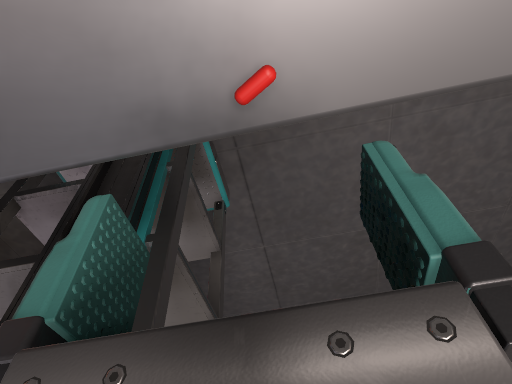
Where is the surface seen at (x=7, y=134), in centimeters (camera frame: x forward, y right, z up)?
(25.4, -19.7, 4.6)

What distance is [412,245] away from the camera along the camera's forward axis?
8.3cm

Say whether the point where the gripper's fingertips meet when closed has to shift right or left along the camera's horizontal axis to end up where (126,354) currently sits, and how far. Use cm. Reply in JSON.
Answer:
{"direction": "left", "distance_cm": 2.1}

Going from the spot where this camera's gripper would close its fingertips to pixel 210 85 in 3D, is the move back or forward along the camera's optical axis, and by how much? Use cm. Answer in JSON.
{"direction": "forward", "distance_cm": 10.6}

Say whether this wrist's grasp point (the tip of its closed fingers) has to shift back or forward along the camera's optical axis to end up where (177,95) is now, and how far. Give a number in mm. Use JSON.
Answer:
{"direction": "forward", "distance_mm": 109}

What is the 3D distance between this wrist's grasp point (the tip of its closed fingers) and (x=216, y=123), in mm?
142

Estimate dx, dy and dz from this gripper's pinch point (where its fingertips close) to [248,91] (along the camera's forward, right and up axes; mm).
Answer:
(97, 0, 77)

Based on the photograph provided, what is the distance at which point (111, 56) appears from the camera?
0.724ft

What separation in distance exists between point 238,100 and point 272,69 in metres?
0.032

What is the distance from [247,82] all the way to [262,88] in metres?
0.012

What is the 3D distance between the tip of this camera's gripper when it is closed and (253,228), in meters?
1.437

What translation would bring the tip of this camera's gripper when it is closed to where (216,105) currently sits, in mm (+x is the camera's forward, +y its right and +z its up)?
(116, -25, 72)

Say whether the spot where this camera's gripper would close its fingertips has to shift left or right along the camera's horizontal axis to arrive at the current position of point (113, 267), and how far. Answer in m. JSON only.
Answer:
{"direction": "left", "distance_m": 0.045}

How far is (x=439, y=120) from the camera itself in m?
1.231

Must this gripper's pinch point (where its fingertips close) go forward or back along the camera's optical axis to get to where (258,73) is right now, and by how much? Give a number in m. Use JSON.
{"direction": "forward", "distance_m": 0.092}

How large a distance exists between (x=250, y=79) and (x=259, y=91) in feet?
0.034

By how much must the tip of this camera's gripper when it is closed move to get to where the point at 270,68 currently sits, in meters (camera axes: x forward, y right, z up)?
(0.090, 0.015, 0.091)

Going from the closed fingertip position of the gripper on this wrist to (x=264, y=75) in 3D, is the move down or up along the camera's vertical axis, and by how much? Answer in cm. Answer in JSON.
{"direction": "up", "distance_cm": 8.6}

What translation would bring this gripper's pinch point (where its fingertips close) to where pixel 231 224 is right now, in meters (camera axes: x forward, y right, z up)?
(1.401, -0.112, -0.150)

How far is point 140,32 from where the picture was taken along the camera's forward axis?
0.212m
